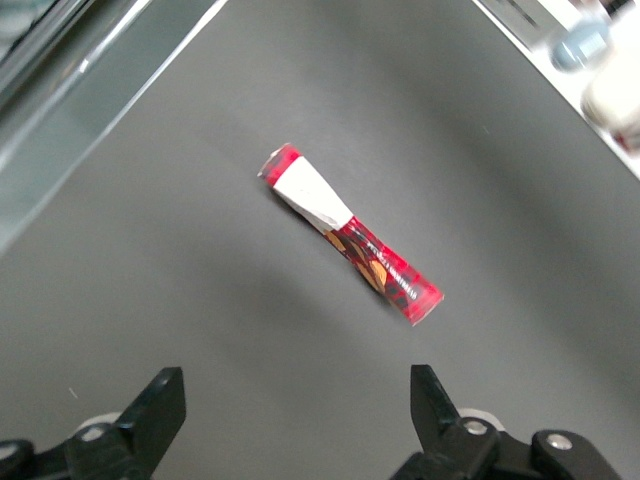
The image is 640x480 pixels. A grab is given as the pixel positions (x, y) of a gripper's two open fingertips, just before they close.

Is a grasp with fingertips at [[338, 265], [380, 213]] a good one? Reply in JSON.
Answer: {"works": true}

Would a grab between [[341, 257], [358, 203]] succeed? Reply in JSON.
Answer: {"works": true}

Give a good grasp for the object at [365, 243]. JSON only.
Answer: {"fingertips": [[333, 251], [372, 211]]}

